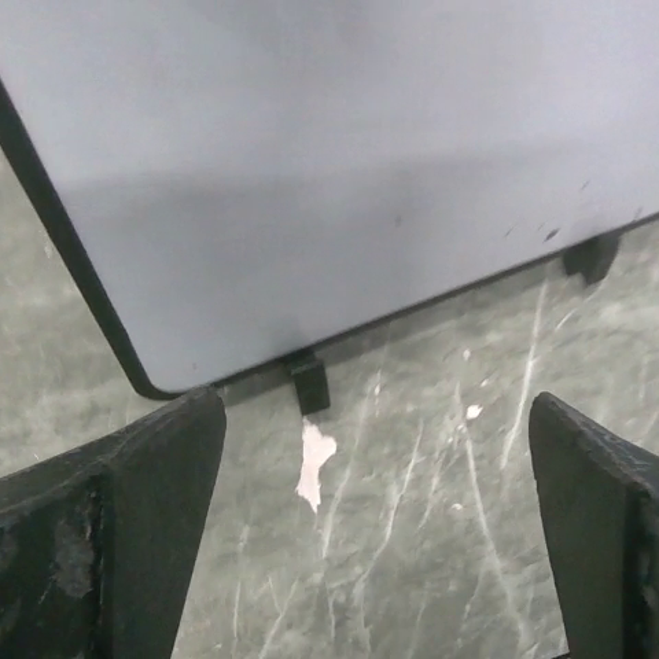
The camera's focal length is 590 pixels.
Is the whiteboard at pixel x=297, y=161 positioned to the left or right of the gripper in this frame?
That's left.
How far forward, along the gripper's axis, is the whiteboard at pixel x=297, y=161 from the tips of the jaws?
I'd say 5.5 cm.
